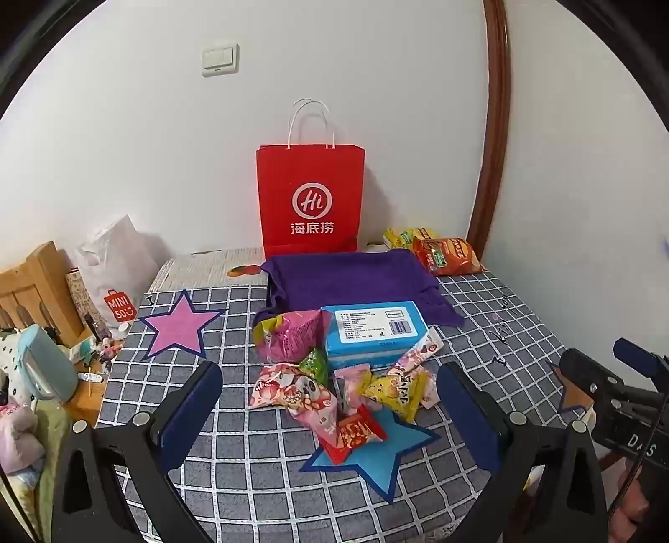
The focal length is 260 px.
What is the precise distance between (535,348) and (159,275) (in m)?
0.879

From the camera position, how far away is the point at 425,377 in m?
0.294

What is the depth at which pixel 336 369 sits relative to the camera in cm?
35.3

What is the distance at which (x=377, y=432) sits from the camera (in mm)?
265

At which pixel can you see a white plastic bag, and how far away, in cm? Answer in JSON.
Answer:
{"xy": [117, 259], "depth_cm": 45.1}

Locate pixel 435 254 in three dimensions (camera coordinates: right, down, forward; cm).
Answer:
(25.5, -8.5, 58.2)

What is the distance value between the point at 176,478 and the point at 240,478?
0.084m

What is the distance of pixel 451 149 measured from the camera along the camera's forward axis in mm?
625

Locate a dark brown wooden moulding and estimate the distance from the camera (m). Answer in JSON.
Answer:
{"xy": [498, 125], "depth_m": 0.554}

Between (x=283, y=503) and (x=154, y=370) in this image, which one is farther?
(x=154, y=370)

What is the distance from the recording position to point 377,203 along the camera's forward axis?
2.259 feet

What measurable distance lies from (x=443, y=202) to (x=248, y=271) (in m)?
0.617

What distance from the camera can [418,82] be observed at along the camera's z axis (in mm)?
490

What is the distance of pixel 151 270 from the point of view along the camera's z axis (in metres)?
0.563

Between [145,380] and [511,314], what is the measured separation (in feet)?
2.396

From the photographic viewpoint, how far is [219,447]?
0.248 m

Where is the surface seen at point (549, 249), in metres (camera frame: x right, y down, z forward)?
(0.613, -0.112, 0.514)

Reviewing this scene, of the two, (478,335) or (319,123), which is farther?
(319,123)

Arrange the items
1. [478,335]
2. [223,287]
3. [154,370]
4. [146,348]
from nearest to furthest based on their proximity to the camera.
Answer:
[154,370] < [146,348] < [478,335] < [223,287]
